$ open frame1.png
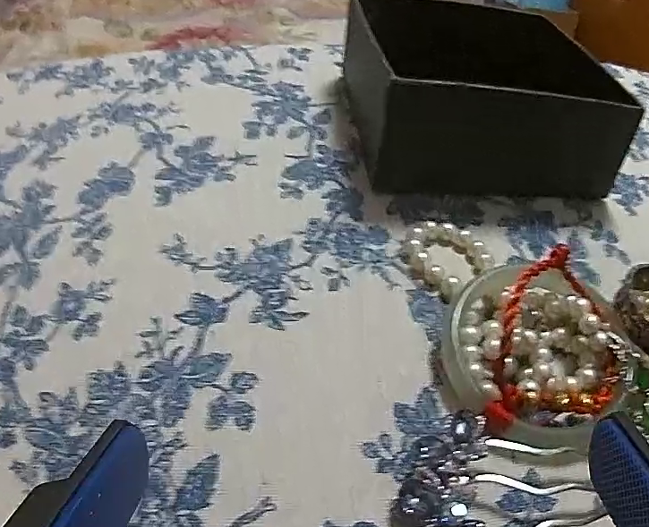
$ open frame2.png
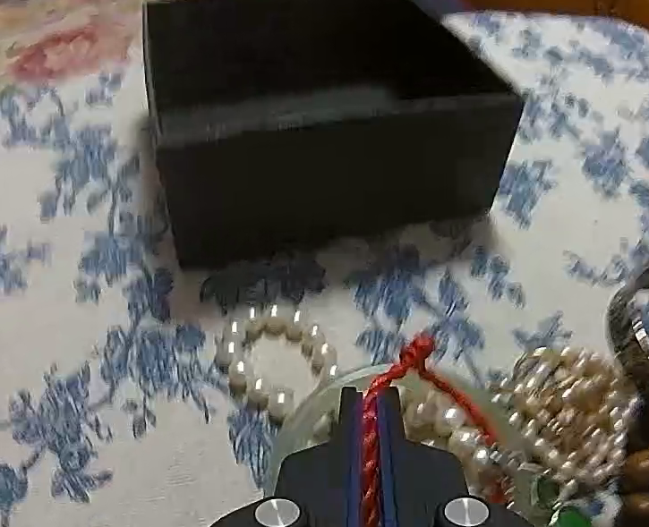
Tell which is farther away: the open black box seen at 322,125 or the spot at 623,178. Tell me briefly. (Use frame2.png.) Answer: The farther one is the spot at 623,178.
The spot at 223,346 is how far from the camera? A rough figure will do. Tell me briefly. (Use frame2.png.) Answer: About 17cm.
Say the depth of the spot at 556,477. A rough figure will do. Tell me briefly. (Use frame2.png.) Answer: Estimated at 14cm.
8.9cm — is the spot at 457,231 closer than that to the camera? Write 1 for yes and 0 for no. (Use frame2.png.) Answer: 0
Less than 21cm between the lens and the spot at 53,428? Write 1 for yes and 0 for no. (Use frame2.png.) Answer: 1
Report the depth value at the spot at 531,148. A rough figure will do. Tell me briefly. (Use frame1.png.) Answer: That's 23cm.
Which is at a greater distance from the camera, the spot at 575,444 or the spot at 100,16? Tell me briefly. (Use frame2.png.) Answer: The farther one is the spot at 100,16.
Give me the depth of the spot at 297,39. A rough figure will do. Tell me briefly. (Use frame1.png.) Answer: 114cm, roughly.
